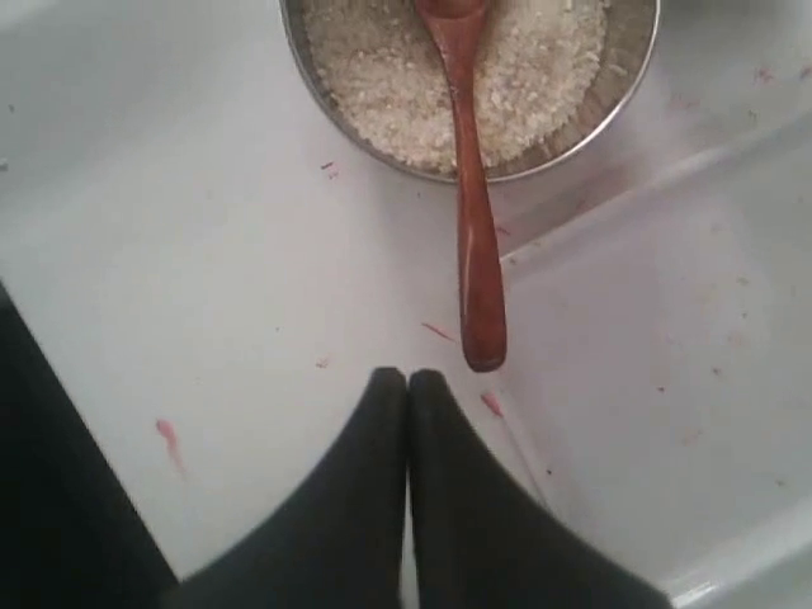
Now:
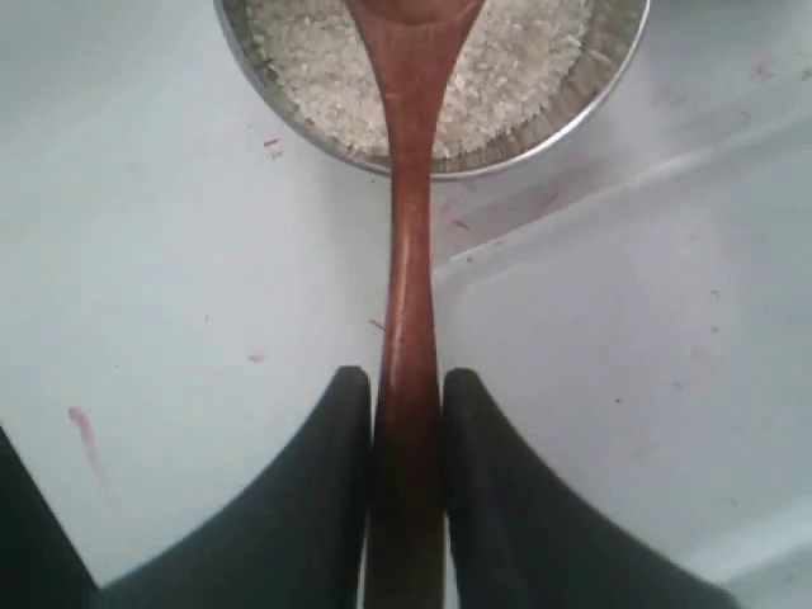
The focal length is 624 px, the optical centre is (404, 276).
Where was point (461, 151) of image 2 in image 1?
[501, 160]
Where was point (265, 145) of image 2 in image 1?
[322, 168]
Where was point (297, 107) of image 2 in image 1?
[356, 129]
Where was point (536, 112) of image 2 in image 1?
[564, 121]
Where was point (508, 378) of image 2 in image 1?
[554, 370]
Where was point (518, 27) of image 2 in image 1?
[543, 48]
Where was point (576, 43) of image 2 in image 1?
[595, 58]
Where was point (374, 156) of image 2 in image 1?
[425, 169]
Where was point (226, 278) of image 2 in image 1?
[291, 292]
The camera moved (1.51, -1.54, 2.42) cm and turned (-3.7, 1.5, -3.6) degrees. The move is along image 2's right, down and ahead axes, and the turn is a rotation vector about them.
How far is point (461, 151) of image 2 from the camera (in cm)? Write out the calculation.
Same point in image 1: (501, 160)
Lens distortion: small
Without the rotation = (501, 160) rotated by (3.7, -1.5, 3.6) degrees = (494, 124)
Shift in x = 494 − 461 = 33 px
Pixels from centre = 494 − 404 = 90 px
Depth = (focal length × move right − pixels from centre × move ahead) / shift = (624 × 1.51 − 90 × 2.42) / 33 = (942.24 − 217.8) / 33 = 724.44 / 33 = 22.0 cm
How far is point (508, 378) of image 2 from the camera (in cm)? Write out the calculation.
Same point in image 1: (554, 370)
Lens distortion: small
Without the rotation = (554, 370) rotated by (3.7, -1.5, 3.6) degrees = (531, 337)
Shift in y = 337 − 378 = -41 px
Pixels from centre = 337 − 276 = 61 px
Depth = (focal length × move down − pixels from centre × move ahead) / shift = (624 × (-1.54) − 61 × 2.42) / (-41) = (-960.96 − 147.62) / (-41) = -1108.58 / (-41) = 27.0 cm
